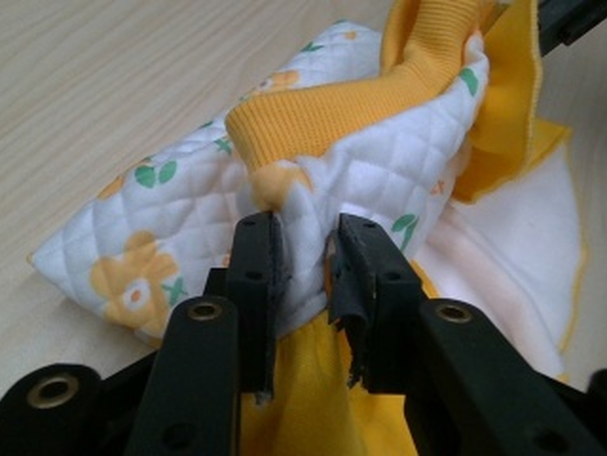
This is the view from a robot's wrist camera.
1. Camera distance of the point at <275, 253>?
9 centimeters
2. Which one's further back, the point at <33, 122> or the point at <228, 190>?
the point at <33, 122>
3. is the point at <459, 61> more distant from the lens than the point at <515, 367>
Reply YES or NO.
YES
